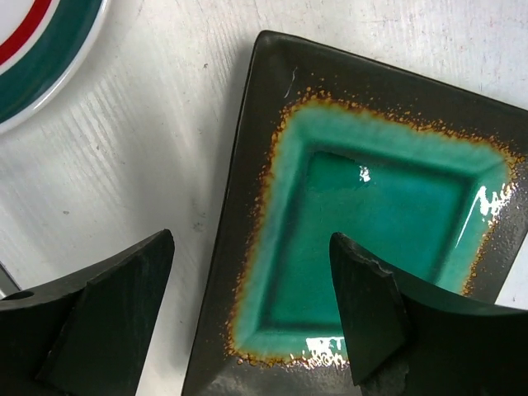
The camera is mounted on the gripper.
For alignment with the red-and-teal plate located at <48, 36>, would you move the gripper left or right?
left
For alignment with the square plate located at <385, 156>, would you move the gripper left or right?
right
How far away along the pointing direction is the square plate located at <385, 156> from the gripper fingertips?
6 centimetres
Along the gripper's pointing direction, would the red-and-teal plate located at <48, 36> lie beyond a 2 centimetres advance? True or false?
true
